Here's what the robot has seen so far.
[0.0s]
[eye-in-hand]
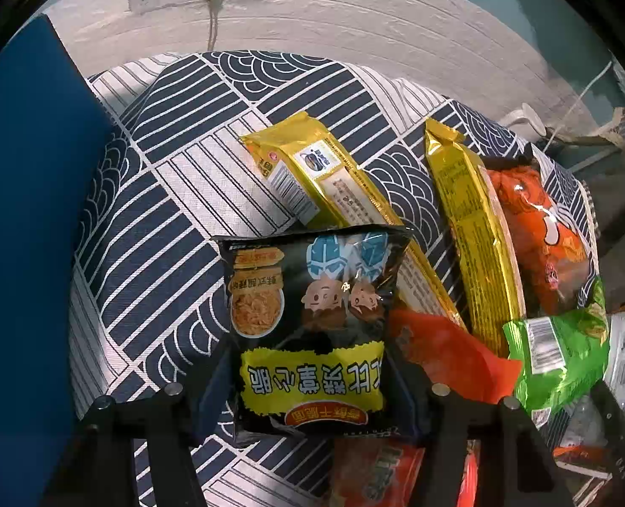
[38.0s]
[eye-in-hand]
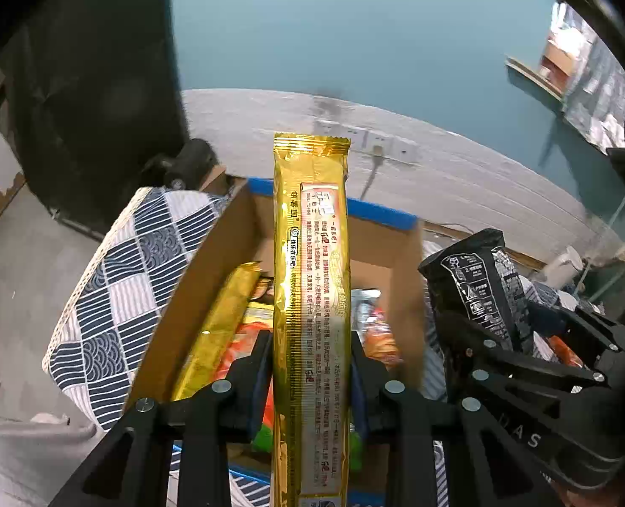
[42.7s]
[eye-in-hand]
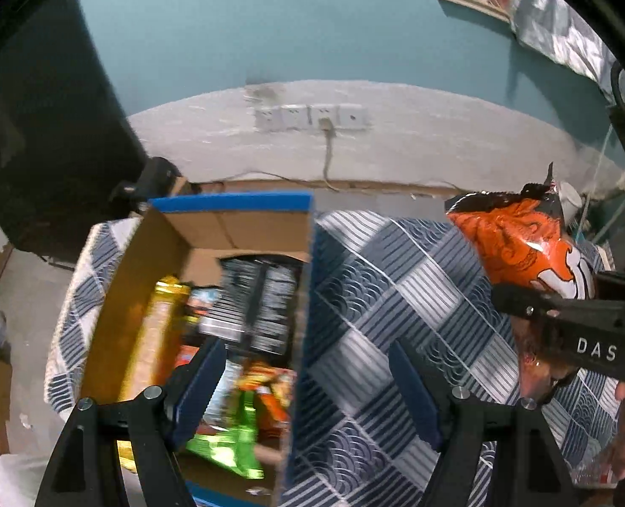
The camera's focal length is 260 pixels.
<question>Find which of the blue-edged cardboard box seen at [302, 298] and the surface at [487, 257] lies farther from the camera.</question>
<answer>the blue-edged cardboard box seen at [302, 298]</answer>
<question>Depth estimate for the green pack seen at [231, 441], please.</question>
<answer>168 mm</answer>
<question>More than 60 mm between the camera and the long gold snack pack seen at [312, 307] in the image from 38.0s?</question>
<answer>yep</answer>
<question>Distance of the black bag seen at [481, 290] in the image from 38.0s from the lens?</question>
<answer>132 mm</answer>
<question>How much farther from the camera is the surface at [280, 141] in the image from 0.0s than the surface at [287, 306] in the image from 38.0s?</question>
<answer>26 mm</answer>
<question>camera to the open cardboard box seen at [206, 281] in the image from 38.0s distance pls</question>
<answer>268 mm</answer>
